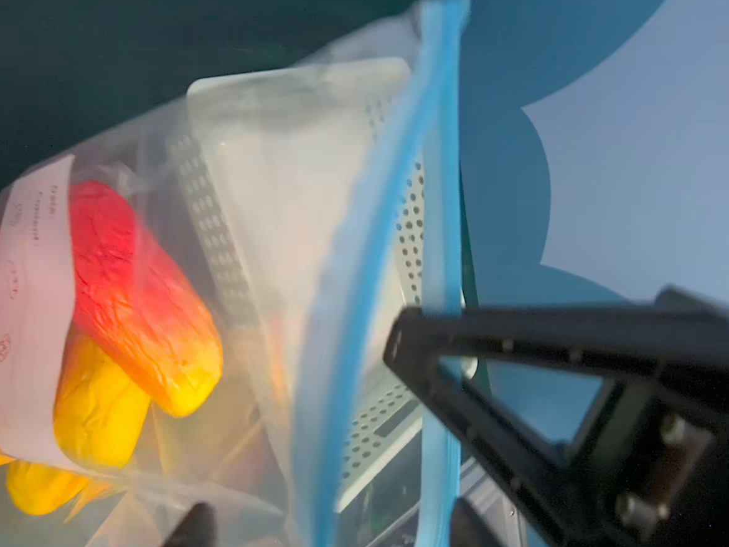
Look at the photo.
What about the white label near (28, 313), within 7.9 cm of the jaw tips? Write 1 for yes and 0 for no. 0
